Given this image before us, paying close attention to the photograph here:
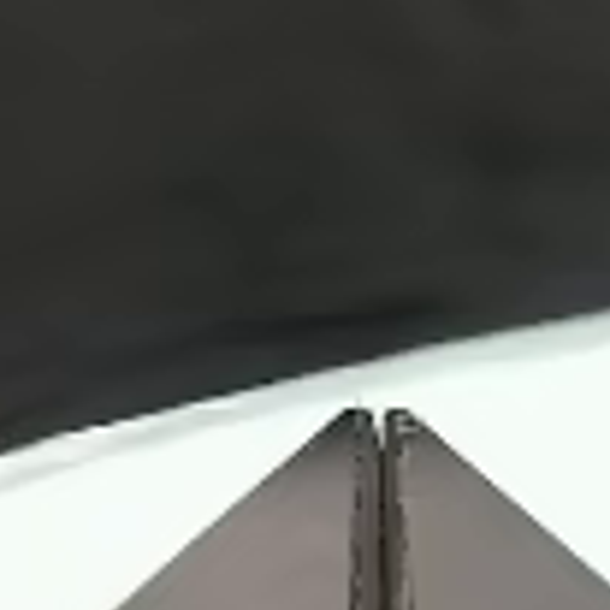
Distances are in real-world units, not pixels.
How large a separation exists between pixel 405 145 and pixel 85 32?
0.262ft

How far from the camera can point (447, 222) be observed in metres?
0.34

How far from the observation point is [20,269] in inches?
12.20

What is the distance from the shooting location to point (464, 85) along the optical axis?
343 mm

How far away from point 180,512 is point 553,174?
123mm

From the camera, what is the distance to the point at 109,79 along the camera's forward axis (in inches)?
12.33

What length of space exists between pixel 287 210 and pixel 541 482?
3.84 inches

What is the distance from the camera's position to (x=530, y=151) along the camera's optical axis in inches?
13.83

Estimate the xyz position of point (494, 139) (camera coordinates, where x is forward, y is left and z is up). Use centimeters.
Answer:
(34.7, -4.7, 4.1)

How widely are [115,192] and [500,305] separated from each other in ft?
0.33

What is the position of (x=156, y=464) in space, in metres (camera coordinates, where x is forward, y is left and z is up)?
(0.325, 0.033, -0.036)

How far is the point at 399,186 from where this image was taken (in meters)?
0.34

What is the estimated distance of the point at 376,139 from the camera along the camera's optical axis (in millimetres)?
336

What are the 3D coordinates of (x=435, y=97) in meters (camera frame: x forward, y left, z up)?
(0.341, -0.031, 0.050)

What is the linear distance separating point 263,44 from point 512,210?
0.248 feet

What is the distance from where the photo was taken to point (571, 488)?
363mm

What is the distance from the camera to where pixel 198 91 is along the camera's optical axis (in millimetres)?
320
